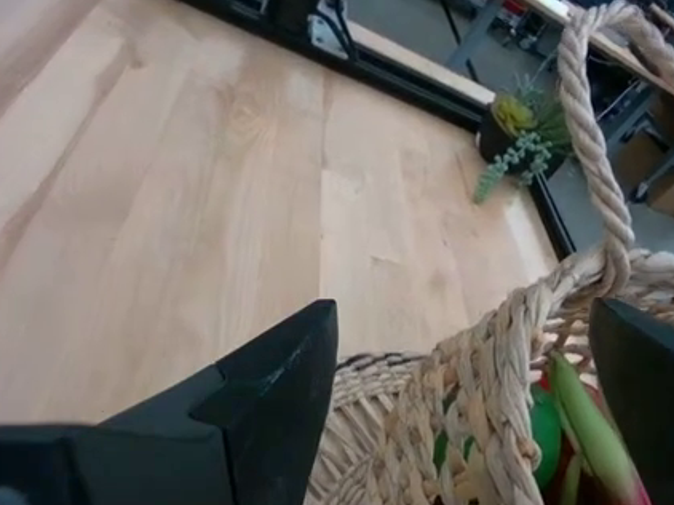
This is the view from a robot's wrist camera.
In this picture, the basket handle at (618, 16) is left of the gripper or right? Right.
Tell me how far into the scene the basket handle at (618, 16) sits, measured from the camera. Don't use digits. Twenty-three centimetres.
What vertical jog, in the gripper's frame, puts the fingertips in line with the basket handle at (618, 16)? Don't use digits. Six centimetres up.
